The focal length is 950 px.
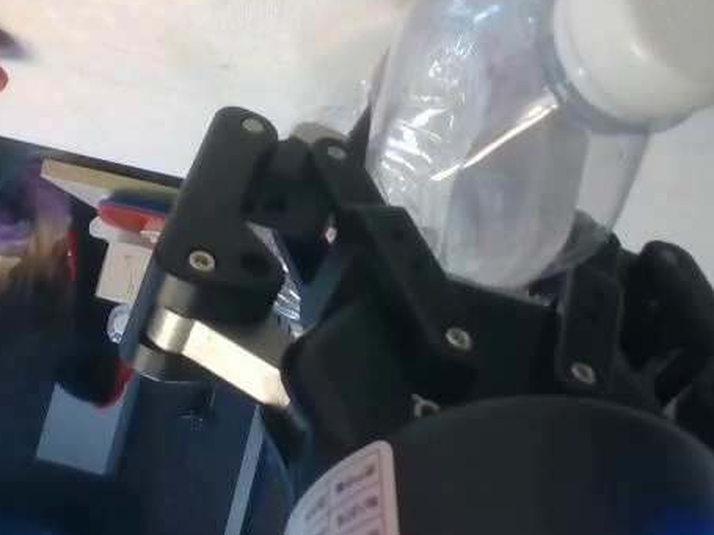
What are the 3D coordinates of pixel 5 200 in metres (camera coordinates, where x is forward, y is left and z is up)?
(2.611, 0.971, 0.186)

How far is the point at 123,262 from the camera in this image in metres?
1.476

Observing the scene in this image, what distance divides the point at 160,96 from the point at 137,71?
0.035 metres

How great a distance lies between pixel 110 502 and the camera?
15.818 feet

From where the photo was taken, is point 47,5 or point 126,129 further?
point 126,129

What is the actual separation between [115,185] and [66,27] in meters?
0.953

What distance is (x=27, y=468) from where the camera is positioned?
477.3cm

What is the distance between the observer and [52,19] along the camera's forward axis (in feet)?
1.118

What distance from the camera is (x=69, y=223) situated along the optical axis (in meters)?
2.713

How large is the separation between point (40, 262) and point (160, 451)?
2.396 metres

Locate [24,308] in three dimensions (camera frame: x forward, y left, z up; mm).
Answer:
(2686, 946, -116)

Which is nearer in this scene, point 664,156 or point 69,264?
point 664,156

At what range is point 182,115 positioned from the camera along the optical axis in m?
0.447

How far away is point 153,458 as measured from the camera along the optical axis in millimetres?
4870

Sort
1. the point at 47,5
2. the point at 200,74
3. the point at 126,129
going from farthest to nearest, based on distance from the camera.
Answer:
the point at 126,129 → the point at 200,74 → the point at 47,5

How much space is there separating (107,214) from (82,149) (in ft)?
2.343

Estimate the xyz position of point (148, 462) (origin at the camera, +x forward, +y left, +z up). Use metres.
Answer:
(4.865, 1.072, -1.000)

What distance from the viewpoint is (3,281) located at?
103.94 inches

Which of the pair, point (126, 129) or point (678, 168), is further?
point (126, 129)

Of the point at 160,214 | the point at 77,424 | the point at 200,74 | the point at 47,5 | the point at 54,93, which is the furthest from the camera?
the point at 77,424

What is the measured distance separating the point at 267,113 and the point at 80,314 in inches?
97.62

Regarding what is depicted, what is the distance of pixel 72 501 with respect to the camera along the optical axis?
188.66 inches

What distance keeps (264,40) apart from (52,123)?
0.919 feet
